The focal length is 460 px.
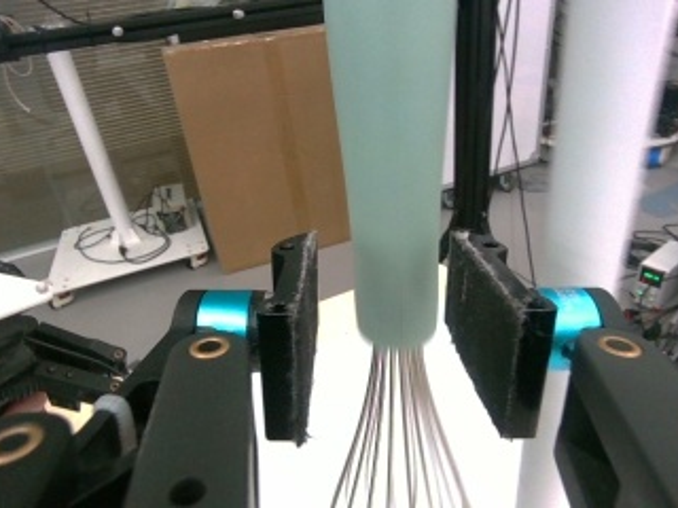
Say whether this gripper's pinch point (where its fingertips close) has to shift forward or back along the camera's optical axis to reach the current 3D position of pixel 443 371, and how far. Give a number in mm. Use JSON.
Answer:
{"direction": "forward", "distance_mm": 393}

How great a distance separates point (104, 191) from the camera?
77.29 inches

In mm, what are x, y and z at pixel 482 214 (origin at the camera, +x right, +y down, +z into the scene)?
(452, -124, 1459)

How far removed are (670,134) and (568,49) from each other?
2982mm

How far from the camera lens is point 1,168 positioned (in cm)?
209.8

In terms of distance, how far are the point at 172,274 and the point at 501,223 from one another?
1493mm

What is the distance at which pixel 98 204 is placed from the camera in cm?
234.2

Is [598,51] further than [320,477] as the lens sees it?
No

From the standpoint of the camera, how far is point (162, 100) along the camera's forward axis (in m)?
2.19

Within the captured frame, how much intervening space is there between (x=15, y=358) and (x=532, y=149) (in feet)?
8.48

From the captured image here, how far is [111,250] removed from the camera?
206.2cm

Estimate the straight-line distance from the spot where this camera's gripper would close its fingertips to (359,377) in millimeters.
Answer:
419

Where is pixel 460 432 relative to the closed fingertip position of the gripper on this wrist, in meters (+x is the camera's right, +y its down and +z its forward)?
(0.107, 0.162, 0.324)

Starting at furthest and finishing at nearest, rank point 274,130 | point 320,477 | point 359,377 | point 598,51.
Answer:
point 274,130
point 359,377
point 320,477
point 598,51

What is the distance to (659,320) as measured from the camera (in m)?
1.40

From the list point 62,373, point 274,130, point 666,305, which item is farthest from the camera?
point 274,130

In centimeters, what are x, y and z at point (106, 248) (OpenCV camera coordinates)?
(-106.4, -2.4, 209.4)

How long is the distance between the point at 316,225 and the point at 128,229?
0.87 metres

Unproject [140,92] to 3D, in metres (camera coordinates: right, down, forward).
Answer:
(-0.931, -0.761, 2.142)

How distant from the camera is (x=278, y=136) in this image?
68.94 inches

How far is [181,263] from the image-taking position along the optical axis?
2054mm

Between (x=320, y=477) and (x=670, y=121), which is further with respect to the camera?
(x=670, y=121)

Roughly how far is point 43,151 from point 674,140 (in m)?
3.17

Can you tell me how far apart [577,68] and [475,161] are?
133.8 centimetres

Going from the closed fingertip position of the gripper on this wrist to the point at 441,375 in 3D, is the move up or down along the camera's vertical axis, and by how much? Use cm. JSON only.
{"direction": "down", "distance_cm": 12.4}

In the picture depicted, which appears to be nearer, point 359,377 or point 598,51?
point 598,51

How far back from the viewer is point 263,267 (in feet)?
6.41
